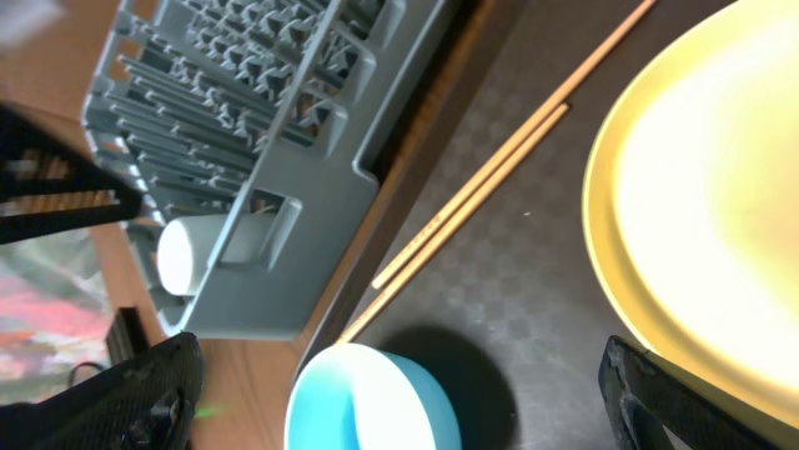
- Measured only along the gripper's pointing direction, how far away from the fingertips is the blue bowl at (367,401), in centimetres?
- 13.3 centimetres.
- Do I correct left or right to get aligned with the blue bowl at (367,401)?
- Confirmed: left.
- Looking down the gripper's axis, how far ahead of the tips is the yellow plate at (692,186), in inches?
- About 4.3 inches, forward only.
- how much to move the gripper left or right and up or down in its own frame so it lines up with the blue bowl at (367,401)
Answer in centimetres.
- Go 2.1 centimetres to the left and 15.9 centimetres down.
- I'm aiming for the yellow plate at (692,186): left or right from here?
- The answer is right.
